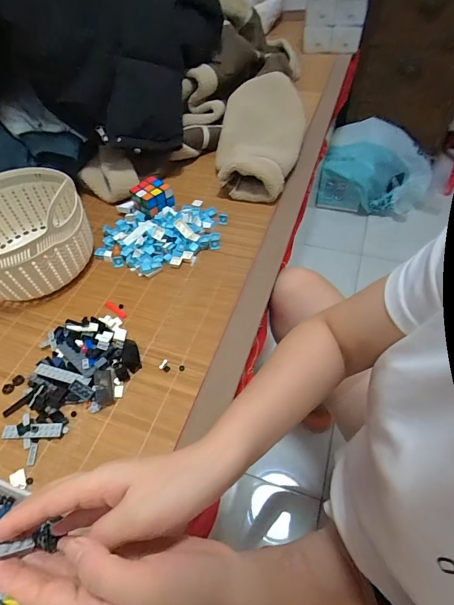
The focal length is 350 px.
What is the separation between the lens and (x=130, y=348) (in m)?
0.513

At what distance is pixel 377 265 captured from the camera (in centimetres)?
129.8

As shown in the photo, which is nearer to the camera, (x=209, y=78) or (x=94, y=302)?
(x=94, y=302)

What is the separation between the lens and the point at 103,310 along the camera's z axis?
1.872ft

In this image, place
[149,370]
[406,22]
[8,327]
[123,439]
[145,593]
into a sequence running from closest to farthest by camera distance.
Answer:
1. [145,593]
2. [123,439]
3. [149,370]
4. [8,327]
5. [406,22]

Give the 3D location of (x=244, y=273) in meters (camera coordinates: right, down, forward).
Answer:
(0.030, -0.049, 0.601)

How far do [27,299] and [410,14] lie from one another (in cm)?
149.7

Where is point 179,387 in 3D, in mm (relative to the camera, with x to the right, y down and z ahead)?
(-65, 116, 485)

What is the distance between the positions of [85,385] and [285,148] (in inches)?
25.08

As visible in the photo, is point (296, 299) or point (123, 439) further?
point (296, 299)

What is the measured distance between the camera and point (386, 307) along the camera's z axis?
1.085ft

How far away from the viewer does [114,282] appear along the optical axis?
61.1cm

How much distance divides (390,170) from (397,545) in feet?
4.746

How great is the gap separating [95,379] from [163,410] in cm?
10.6

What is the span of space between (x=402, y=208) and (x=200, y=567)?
144.1 cm

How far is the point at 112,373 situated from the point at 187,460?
0.273 m

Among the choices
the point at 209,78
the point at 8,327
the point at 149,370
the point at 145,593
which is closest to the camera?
the point at 145,593

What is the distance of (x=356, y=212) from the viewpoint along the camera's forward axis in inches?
55.56

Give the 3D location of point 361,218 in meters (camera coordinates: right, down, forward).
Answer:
(0.534, -0.334, 1.404)

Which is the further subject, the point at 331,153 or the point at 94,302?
the point at 331,153

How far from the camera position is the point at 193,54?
0.919 meters

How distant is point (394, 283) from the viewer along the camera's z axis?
12.83 inches

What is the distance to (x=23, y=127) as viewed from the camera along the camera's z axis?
664mm
